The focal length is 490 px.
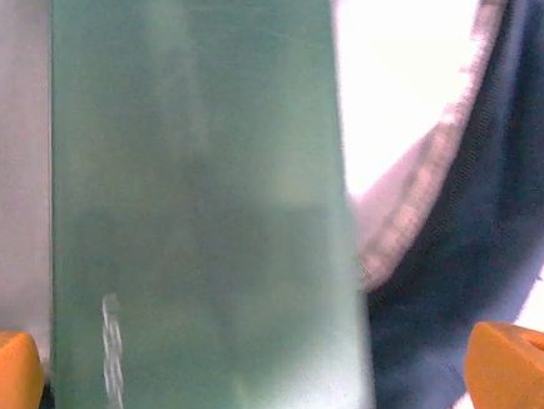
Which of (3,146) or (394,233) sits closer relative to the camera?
(3,146)

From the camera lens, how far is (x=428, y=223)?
0.611ft

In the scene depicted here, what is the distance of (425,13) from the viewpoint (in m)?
0.190

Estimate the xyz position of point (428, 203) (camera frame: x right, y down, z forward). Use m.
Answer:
(0.058, 0.000, 0.187)

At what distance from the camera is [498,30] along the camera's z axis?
0.654 feet

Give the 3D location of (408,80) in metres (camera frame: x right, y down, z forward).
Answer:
(0.052, -0.047, 0.187)

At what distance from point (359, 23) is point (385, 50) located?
15mm

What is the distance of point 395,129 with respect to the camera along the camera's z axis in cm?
18.5

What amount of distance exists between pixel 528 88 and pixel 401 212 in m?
0.074

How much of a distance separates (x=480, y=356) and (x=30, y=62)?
0.135 meters

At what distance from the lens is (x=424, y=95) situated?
7.48 inches

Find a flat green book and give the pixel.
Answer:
(201, 187)

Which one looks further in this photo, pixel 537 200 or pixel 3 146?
pixel 537 200

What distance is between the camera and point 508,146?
0.191m

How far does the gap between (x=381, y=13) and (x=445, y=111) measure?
46 millimetres

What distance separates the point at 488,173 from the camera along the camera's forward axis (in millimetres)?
190

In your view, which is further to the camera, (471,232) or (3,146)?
(471,232)

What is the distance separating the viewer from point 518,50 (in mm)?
200
